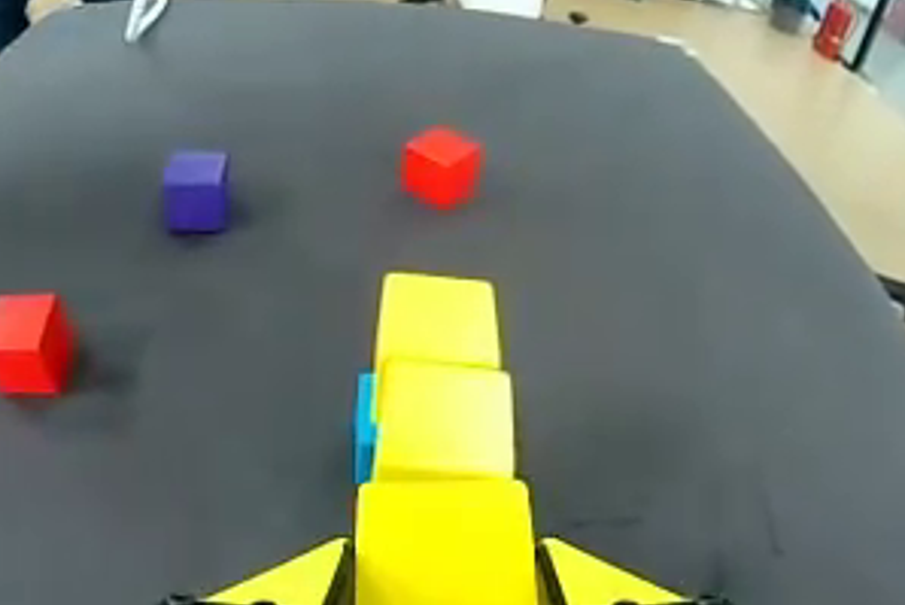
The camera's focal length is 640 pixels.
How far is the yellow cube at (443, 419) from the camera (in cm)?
14.3
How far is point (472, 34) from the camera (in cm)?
54.1
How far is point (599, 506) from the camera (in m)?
0.232
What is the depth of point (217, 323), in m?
0.264
